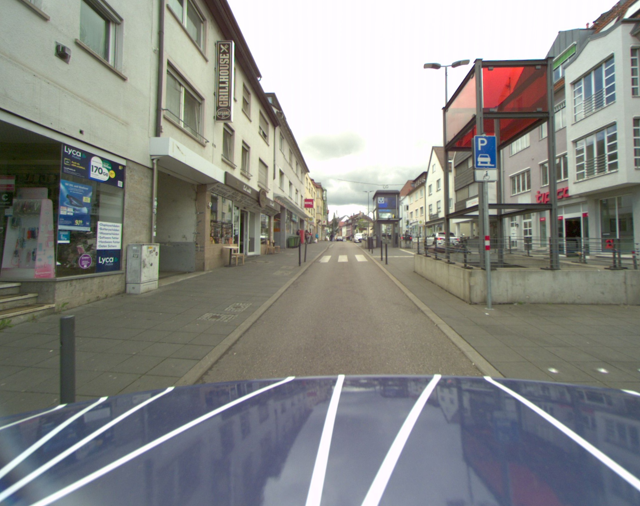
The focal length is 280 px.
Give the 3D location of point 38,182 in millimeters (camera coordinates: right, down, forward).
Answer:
(-6354, -1623, 6912)

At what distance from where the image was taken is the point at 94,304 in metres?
5.83

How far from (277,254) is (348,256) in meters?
4.52

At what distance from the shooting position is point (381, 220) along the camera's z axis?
24102 mm

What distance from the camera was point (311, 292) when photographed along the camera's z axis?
798cm

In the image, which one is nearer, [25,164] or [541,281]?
[541,281]

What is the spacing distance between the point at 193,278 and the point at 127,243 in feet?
10.2

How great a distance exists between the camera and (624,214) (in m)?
12.8

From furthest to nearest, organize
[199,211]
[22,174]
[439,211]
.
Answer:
[439,211] > [199,211] > [22,174]

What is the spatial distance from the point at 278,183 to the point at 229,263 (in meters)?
10.7

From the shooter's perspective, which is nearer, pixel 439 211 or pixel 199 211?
pixel 199 211

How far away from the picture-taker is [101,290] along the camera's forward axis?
19.6 feet

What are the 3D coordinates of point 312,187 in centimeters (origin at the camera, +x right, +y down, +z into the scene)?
(-99, -979, 4192)

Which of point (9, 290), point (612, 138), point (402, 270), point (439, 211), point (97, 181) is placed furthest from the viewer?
point (439, 211)

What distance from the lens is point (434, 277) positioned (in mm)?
7593

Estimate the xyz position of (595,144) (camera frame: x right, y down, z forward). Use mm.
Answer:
(12894, -5059, 11971)

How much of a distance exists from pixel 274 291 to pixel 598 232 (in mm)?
15909

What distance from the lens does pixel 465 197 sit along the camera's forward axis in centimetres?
2849

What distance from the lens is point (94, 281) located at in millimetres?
5853

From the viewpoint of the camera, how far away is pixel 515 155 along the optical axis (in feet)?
63.1

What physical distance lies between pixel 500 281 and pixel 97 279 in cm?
780

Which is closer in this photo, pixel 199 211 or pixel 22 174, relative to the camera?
pixel 22 174

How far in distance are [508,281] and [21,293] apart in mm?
8379
